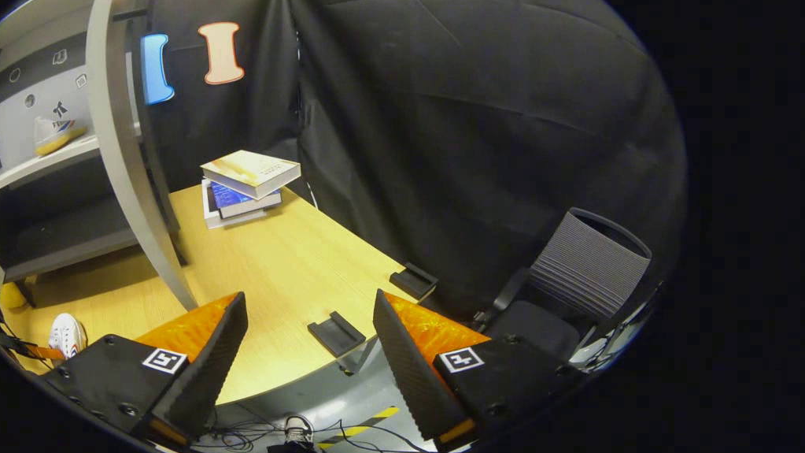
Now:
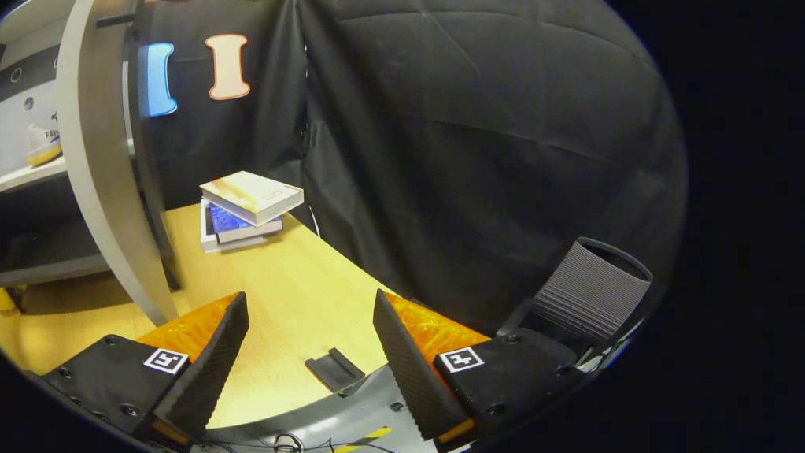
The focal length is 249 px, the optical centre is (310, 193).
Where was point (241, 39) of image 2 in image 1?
[234, 27]
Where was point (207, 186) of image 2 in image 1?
[207, 166]
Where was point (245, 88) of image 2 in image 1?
[239, 72]
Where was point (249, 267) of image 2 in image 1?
[251, 240]
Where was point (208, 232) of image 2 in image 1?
[211, 208]
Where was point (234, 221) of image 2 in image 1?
[236, 196]
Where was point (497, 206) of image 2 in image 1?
[488, 177]
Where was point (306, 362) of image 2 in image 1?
[309, 327]
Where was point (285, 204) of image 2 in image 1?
[283, 178]
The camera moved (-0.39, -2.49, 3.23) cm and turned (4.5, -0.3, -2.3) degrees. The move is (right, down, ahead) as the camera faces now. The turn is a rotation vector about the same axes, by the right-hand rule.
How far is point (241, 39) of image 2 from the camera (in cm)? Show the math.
Match in image 1: (234, 27)
Lens distortion: too large to triangulate
Estimated depth ≈ 74.7 cm
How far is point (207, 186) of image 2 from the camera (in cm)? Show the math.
Match in image 1: (207, 166)
Lens distortion: small
Without the rotation = (207, 166) rotated by (-4.5, 0.3, 2.3) degrees = (210, 182)
Shift in y = 182 - 186 = -4 px, too small to triangulate
Estimated depth ≈ 65.9 cm
